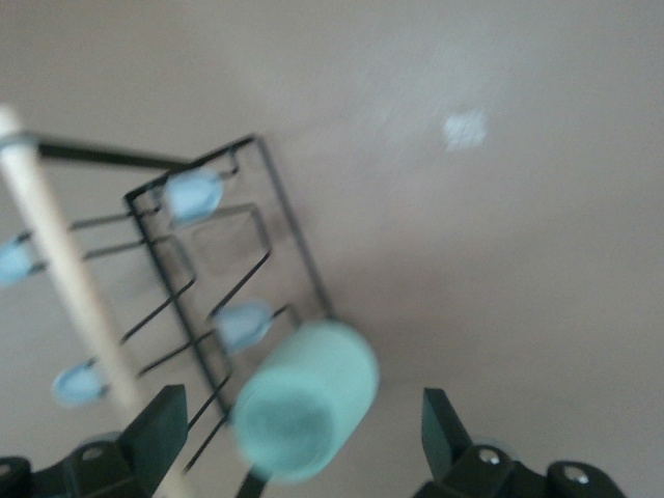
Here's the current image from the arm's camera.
Q: Tell me how far it is between the green cup at (307, 400) and the spot at pixel (395, 113). Measure in inches.
A: 8.7 in
Q: Need the farther of the green cup at (307, 400) and the spot at pixel (554, 273) from the camera.
A: The spot at pixel (554, 273)
Q: Estimate depth: the spot at pixel (33, 408). Measure in inches.
A: 15.9 in
